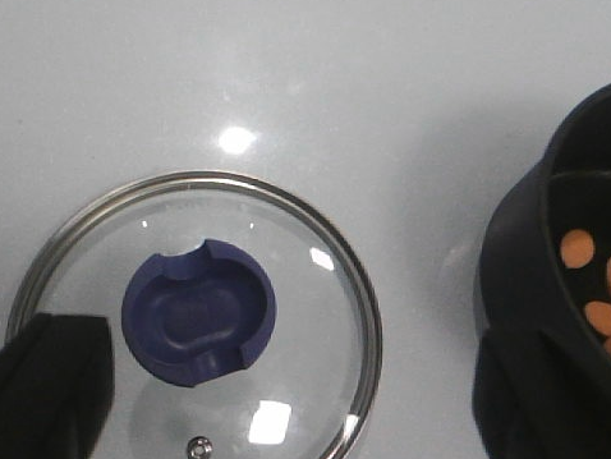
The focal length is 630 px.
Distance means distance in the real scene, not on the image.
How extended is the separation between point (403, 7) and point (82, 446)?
1.193ft

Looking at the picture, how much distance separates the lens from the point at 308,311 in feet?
1.045

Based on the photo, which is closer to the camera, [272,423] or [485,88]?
[272,423]

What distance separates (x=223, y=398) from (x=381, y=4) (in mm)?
259

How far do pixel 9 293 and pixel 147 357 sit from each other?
0.104 metres

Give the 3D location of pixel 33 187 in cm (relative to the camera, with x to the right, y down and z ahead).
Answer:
(-14.0, -2.2, 32.4)

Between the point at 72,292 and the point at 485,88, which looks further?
the point at 485,88

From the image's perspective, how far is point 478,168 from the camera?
0.360 meters

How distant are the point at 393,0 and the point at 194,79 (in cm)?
14.0

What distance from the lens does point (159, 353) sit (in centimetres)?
24.6

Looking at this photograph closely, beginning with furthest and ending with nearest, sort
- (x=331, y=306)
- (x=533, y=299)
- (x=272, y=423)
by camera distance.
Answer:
(x=331, y=306)
(x=272, y=423)
(x=533, y=299)

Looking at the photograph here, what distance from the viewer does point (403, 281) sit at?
1.083 feet

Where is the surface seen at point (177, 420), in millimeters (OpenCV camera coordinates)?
(-59, 88, 292)

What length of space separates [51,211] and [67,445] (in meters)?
0.257

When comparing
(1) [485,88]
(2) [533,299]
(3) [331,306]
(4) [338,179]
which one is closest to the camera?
(2) [533,299]

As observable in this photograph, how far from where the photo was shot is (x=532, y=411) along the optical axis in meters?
0.090

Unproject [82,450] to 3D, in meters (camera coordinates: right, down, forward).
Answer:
(-0.033, 0.033, 0.094)

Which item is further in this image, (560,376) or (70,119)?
(70,119)

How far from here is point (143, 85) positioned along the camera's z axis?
0.354m

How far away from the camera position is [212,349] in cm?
25.4

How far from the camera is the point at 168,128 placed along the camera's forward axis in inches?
13.63

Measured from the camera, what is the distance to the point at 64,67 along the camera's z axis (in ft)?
1.155

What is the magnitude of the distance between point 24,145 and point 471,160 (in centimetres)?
24.5
